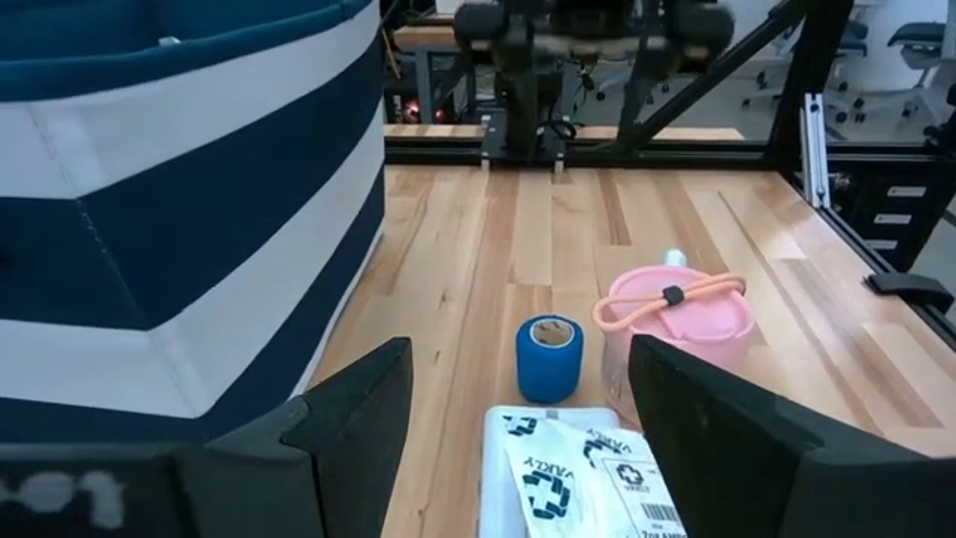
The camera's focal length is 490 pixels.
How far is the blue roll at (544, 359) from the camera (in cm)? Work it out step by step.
Real size ~ 4.7 cm
Endpoints: (516, 359), (581, 359)
Apparent size = 581 - 516 = 65 px
Depth = focal length * real size / apparent size = 490 * 4.7 / 65 = 35.4 cm
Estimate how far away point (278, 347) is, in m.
0.314
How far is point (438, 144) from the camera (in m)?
0.813
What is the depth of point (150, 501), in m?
0.036
